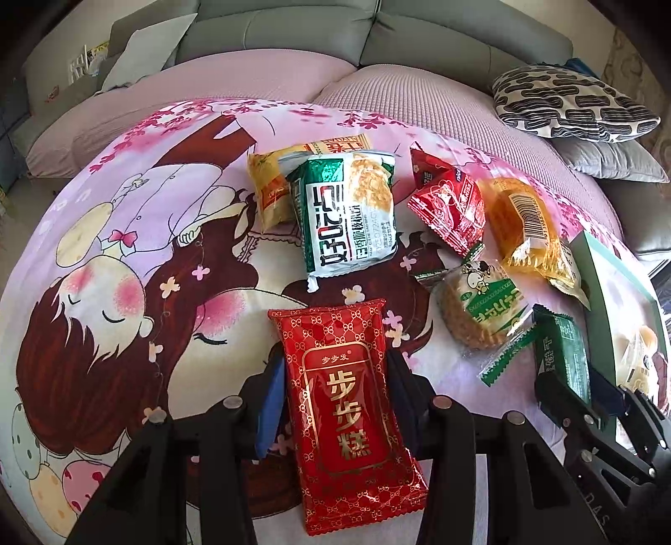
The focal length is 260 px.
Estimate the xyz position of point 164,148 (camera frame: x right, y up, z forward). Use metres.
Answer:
(-0.169, 0.139, 0.186)

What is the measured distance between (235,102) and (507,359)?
1.317 feet

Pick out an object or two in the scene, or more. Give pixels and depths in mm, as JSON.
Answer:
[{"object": "cartoon-print blanket", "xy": [126, 260], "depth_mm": 130}, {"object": "red gold-lettered cake packet", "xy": [344, 403], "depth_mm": 104}]

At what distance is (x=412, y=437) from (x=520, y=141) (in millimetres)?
501

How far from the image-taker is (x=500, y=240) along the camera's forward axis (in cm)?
17.4

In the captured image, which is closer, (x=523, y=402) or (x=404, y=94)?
(x=523, y=402)

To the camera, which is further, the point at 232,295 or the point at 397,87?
the point at 397,87

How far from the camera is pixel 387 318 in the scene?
0.456ft

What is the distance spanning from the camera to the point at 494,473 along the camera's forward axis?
54 millimetres

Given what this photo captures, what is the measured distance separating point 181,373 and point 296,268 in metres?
0.088

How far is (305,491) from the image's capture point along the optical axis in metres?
0.084

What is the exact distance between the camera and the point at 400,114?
0.301m

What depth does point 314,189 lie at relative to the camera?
11.7cm

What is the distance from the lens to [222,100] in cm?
27.1

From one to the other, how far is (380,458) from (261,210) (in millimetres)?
144

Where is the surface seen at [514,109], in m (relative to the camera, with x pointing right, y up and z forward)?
(0.356, 0.355, 0.321)

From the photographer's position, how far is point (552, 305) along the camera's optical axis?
0.155 m

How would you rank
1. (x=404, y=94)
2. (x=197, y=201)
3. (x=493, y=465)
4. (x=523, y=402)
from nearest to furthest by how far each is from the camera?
(x=493, y=465) → (x=523, y=402) → (x=197, y=201) → (x=404, y=94)
